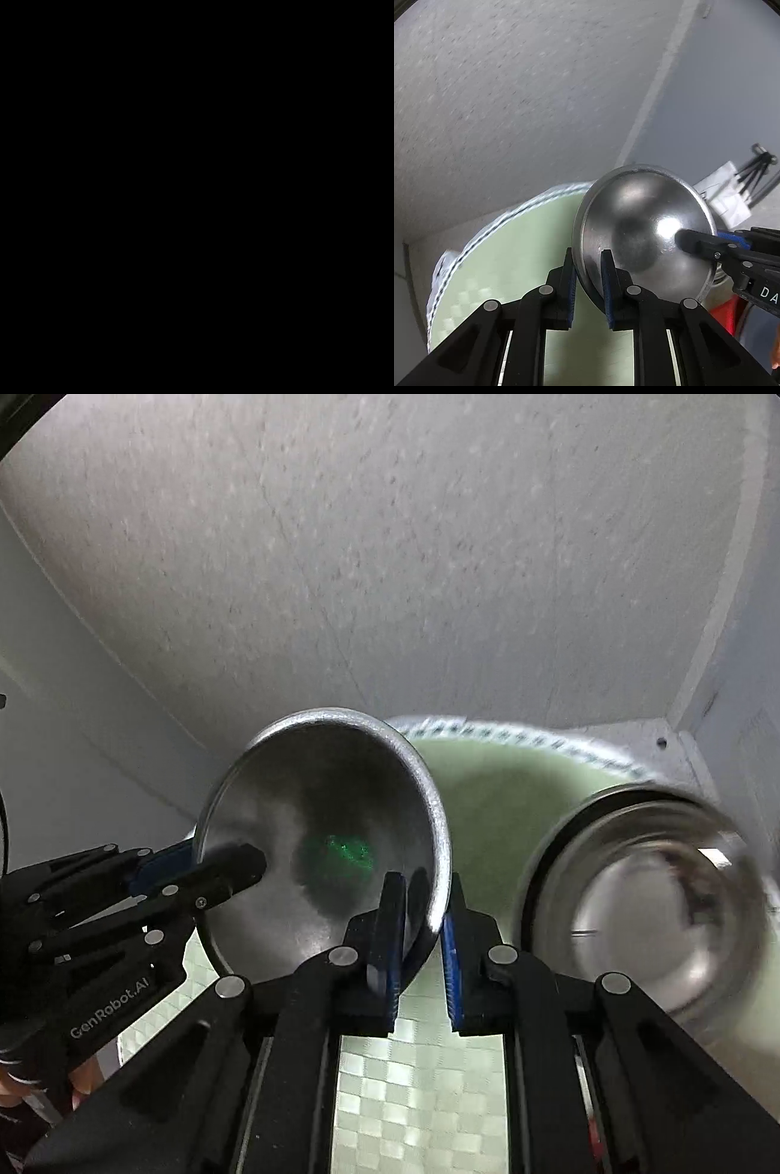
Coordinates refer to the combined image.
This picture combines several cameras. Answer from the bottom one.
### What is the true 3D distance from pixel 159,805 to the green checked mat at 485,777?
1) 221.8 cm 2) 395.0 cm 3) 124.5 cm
3) 124.5 cm

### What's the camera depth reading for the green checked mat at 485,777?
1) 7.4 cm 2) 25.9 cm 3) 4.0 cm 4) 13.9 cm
2) 25.9 cm

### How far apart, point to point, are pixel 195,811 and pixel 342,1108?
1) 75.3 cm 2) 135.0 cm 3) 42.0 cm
2) 135.0 cm

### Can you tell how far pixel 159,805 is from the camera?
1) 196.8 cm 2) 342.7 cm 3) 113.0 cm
3) 113.0 cm

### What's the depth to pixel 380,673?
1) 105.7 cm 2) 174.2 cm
1) 105.7 cm

